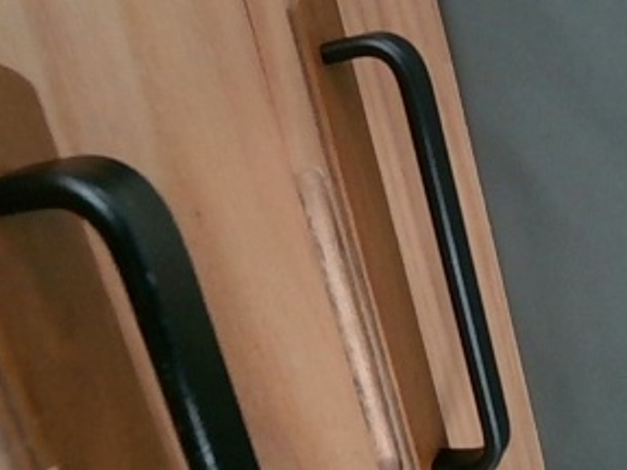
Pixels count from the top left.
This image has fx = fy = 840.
At what distance from the camera does point <484, 68> appear? (in inches) Tell me briefly. Answer: Looks like 15.4 inches.
ok so point <623, 107> and point <183, 75>, which one is further away from the camera in this shot
Tell me briefly. Answer: point <623, 107>
Check whether the distance from the camera to point <173, 155> is below 10 inches. Answer: yes
